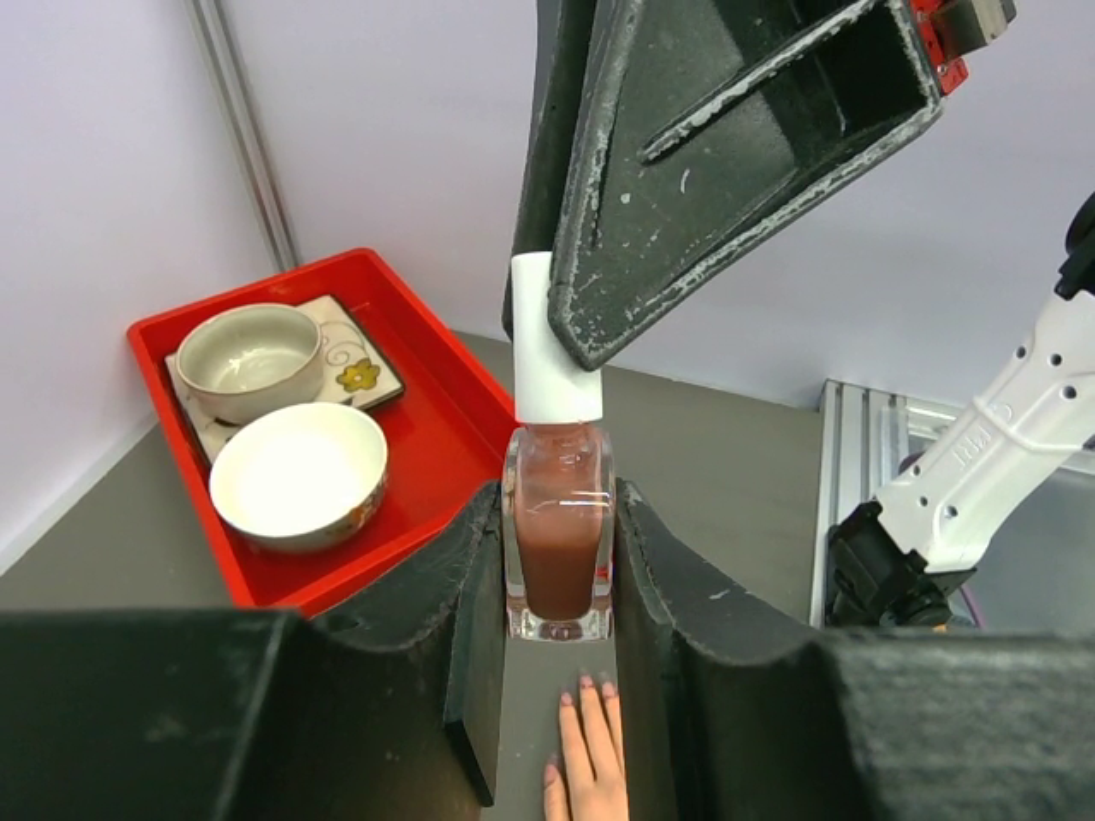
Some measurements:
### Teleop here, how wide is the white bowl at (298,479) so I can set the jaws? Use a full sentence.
The breadth of the white bowl at (298,479) is about 0.16 meters.

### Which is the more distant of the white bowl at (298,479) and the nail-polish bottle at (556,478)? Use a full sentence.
Out of the white bowl at (298,479) and the nail-polish bottle at (556,478), the one further from the camera is the white bowl.

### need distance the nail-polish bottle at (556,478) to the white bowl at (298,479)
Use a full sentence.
distance from the nail-polish bottle at (556,478) to the white bowl at (298,479) is roughly 0.56 meters

